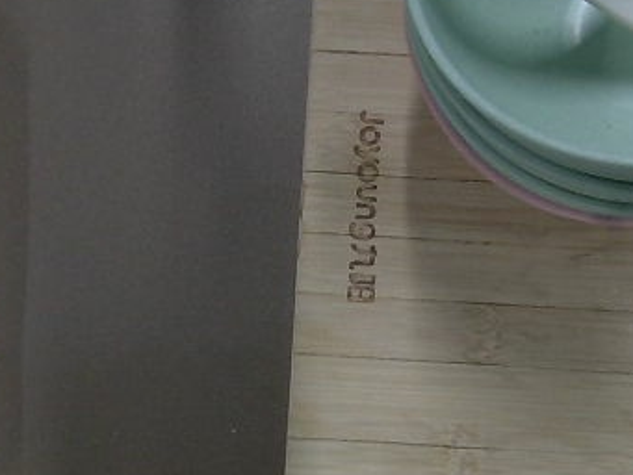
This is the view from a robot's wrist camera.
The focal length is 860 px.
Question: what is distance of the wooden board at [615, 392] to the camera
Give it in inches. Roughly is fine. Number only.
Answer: 12

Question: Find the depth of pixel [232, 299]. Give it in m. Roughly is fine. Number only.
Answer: 0.33

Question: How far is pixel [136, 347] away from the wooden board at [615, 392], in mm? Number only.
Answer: 181

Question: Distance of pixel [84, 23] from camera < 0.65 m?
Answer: yes

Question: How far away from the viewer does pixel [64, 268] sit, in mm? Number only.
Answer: 342

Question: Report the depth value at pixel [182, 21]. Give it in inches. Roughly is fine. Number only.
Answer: 14

